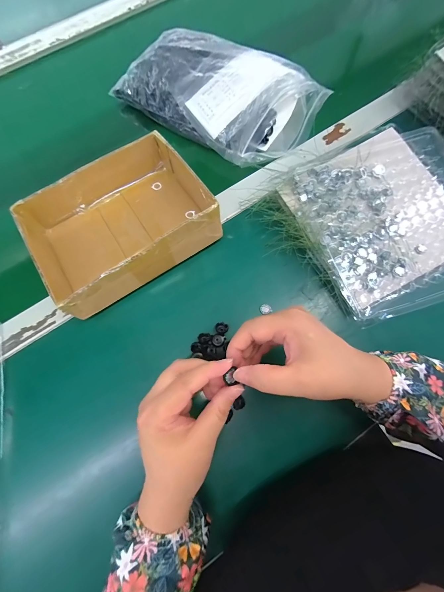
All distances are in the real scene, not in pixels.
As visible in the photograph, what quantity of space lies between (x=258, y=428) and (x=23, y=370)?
28.7cm

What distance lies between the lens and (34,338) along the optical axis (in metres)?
0.317

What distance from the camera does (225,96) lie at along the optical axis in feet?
1.196

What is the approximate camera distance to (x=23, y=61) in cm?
44.3

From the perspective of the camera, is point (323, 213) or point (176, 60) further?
point (176, 60)

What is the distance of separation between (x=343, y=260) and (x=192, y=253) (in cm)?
18.1

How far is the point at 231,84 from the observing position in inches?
14.30

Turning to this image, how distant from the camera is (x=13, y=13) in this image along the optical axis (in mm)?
1519

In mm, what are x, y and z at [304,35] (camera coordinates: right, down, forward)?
(260, -827, 823)

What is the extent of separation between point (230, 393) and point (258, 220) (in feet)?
0.744

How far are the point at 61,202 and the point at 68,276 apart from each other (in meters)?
0.096

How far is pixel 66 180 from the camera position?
319 mm

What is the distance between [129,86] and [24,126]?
24.5cm

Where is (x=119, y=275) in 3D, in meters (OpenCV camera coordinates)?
(-0.111, -0.022, 0.280)

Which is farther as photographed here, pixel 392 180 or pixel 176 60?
pixel 176 60

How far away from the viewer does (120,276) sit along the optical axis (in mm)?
283

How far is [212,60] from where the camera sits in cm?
36.7

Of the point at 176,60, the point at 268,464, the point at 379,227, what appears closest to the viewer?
the point at 268,464

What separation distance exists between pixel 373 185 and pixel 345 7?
76.0 centimetres

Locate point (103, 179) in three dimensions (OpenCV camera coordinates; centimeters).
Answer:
(-15.3, -15.1, 33.7)

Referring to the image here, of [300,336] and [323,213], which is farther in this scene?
[323,213]

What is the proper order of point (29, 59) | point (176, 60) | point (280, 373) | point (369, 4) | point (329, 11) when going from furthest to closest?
point (329, 11)
point (369, 4)
point (29, 59)
point (176, 60)
point (280, 373)

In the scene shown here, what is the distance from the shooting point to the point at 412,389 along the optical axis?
211 mm
